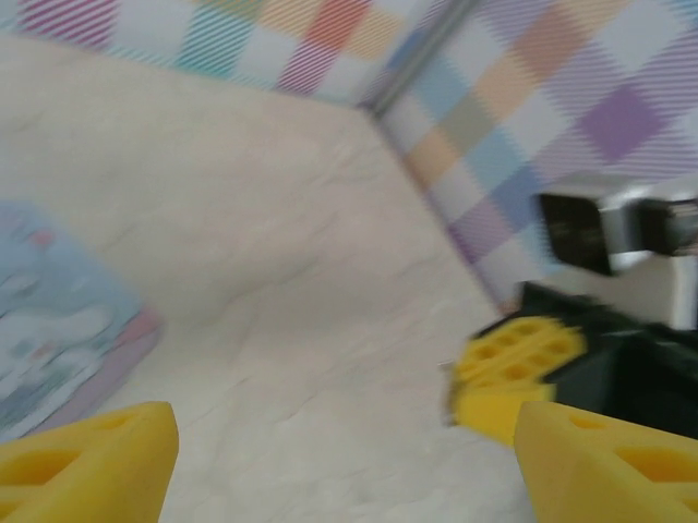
Q: is the surface at (x=421, y=335) further away than 93 cm from cam
(yes/no)
A: No.
Q: The surface at (x=659, y=175) — depth in centimetres?
A: About 60.5 cm.
Q: in the picture how much farther away the surface at (x=29, y=424) is than the surface at (x=166, y=453)
(Unit: centimetres)
A: About 12.3 cm.
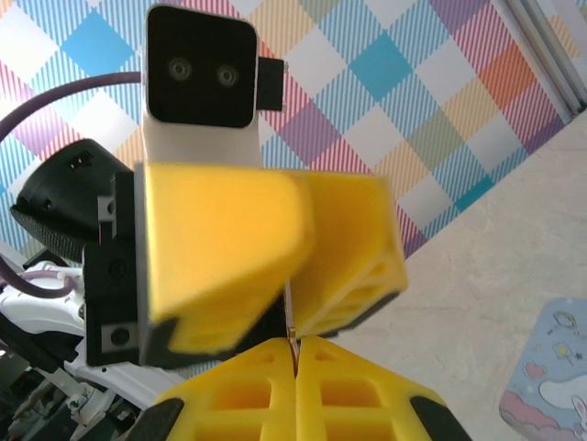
Q: is the surface at (x=135, y=182) further away than 7 cm from cam
(yes/no)
A: Yes.
Q: The surface at (x=290, y=56) — depth in centimetres?
A: About 63.5 cm.
Q: in the picture how much farther away the surface at (x=464, y=388) is than the surface at (x=171, y=211)
(Unit: centimetres)
A: About 34.6 cm.
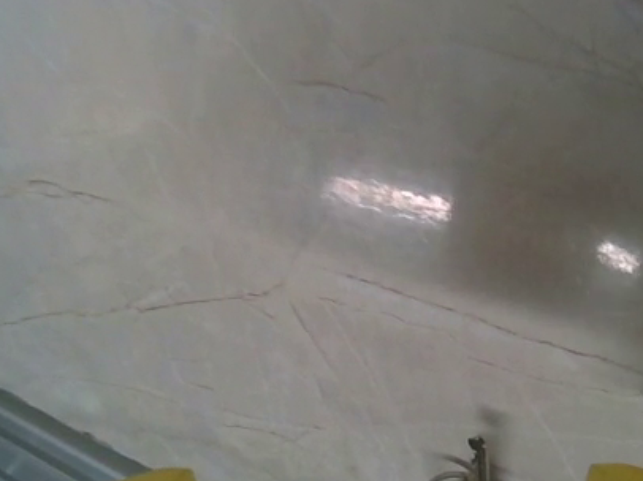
Q: is the surface at (x=98, y=304) further away than 8 cm from cam
(yes/no)
A: Yes.
Q: The surface at (x=287, y=46) — depth in centimetres?
A: About 11.6 cm.
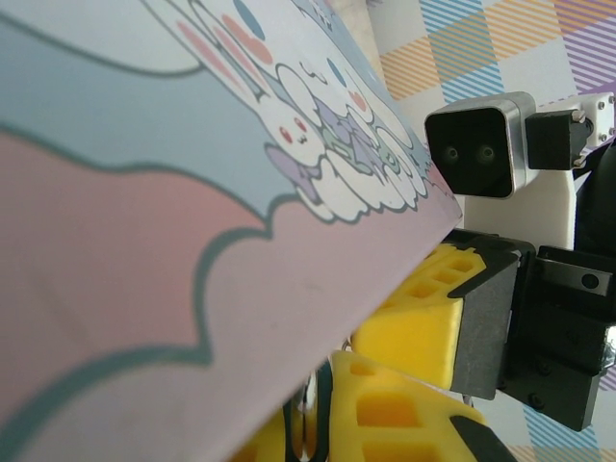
Q: is the surface at (x=504, y=383) further away than 10 cm from cam
(yes/no)
A: Yes.
Q: The surface at (x=383, y=392) — depth in centimetres?
A: About 7.0 cm.
